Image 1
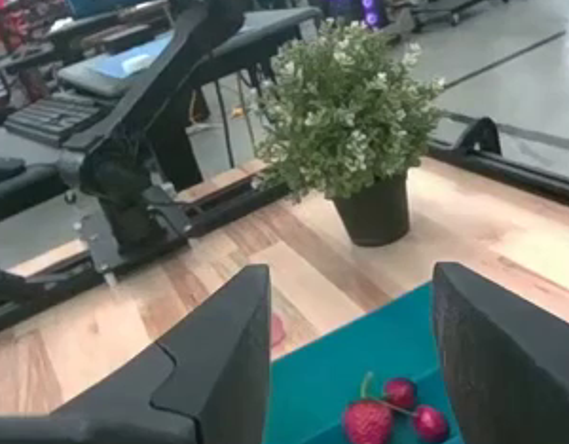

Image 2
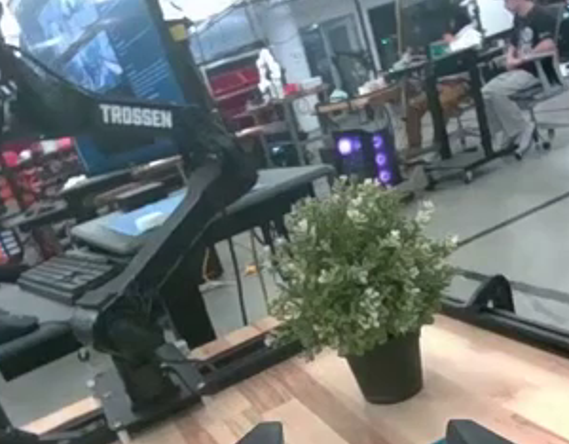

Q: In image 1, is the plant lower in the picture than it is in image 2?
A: no
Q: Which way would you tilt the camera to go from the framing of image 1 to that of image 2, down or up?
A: up
